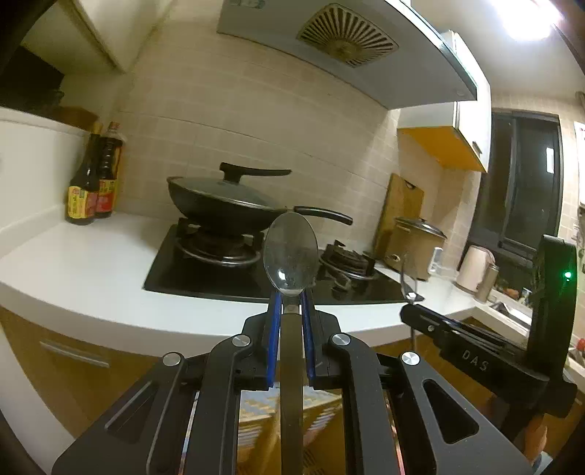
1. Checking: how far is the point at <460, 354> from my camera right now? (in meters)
The z-distance from the camera to the point at <460, 354> is 0.090 meters.
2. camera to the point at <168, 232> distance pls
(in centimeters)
The distance from the camera to the point at <168, 232> is 55.6 centimeters.
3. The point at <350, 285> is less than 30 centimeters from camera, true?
No
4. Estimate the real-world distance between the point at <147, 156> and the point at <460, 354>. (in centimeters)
The point at <147, 156> and the point at <460, 354> are 87.6 centimeters apart.
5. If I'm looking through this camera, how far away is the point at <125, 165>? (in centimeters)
The point at <125, 165> is at a depth of 59.3 centimeters.
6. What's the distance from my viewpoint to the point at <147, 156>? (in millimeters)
The range from the camera to the point at <147, 156> is 620 millimeters.
